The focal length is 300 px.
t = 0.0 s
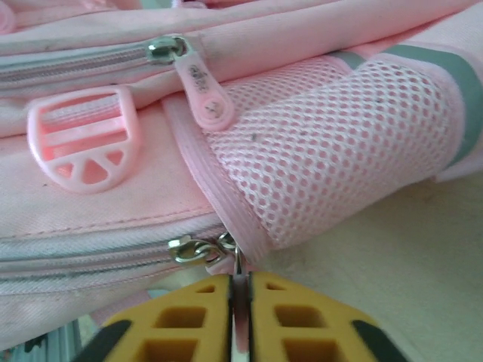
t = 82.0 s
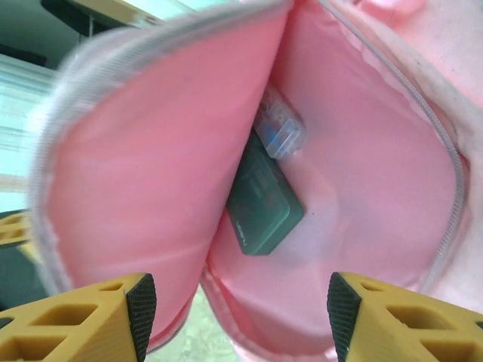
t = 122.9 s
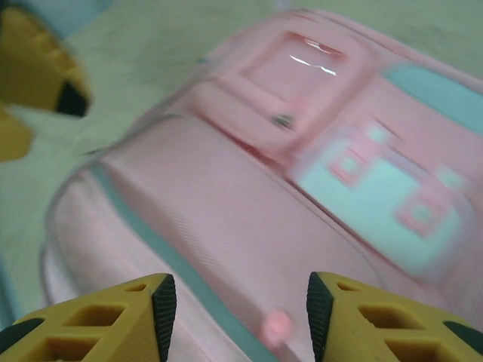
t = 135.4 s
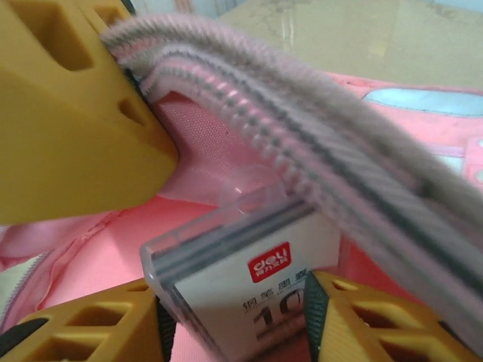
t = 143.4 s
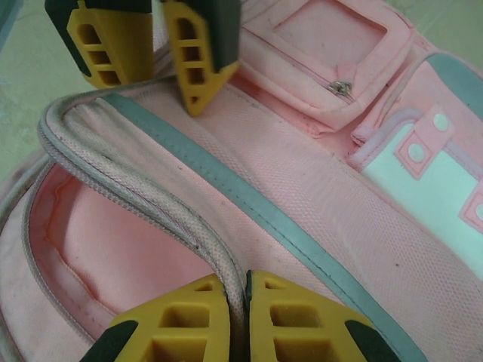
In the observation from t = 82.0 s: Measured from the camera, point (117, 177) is 15.6 cm away.
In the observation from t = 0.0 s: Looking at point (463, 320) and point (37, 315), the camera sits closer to point (37, 315).
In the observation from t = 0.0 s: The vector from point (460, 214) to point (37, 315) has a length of 20.3 cm.
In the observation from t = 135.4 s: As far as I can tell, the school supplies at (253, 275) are 7.9 cm from the camera.
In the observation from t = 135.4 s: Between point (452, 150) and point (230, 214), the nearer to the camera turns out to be point (230, 214).
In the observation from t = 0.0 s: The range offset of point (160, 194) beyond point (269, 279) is 2.9 cm.
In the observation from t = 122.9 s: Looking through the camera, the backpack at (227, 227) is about 21.9 cm away.
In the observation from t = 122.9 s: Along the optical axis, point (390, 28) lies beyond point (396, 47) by 11.0 cm.
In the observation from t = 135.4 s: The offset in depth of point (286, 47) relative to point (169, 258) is 39.1 cm.
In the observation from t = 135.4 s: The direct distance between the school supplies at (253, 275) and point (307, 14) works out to 54.2 cm.
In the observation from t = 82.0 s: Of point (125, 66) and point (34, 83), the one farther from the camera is point (34, 83).
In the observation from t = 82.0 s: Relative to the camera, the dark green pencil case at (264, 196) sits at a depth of 25.9 cm.
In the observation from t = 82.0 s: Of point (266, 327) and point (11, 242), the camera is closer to point (11, 242).
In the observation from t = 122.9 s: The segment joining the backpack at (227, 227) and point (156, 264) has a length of 5.7 cm.
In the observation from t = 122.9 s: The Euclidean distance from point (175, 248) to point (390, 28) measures 38.7 cm.
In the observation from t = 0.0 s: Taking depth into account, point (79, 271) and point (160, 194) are 4.0 cm apart.
